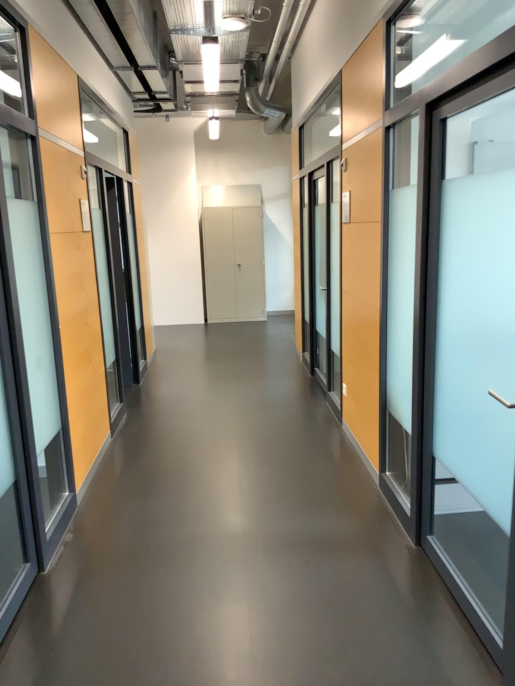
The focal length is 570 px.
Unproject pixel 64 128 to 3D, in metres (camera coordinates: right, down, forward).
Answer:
(-1.11, -1.20, 3.29)

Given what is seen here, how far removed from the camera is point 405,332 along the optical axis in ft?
10.1

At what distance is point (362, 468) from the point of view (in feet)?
12.1

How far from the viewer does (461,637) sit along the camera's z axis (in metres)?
2.19

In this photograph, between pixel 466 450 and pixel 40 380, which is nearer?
pixel 466 450

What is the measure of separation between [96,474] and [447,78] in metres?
3.03

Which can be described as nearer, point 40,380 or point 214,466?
point 40,380

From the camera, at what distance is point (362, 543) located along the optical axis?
2.85m

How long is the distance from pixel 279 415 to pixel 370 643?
2620mm

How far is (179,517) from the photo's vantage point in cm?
317

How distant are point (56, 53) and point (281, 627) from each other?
10.8 ft

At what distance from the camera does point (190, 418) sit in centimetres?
473

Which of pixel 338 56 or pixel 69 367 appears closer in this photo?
pixel 69 367

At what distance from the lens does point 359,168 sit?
3.62m

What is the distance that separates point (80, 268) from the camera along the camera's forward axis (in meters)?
3.51

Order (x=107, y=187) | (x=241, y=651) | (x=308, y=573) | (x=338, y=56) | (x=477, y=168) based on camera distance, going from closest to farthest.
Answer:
1. (x=241, y=651)
2. (x=308, y=573)
3. (x=477, y=168)
4. (x=338, y=56)
5. (x=107, y=187)

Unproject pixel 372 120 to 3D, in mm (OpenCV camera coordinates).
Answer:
(694, -1282, 3398)

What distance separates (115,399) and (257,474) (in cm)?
158

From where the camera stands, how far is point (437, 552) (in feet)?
8.54

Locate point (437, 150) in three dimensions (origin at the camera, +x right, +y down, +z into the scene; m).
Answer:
(0.76, -0.78, 2.40)

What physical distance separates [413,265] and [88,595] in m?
2.08

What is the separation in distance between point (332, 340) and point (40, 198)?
2591 mm

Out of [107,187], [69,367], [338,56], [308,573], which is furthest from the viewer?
[107,187]
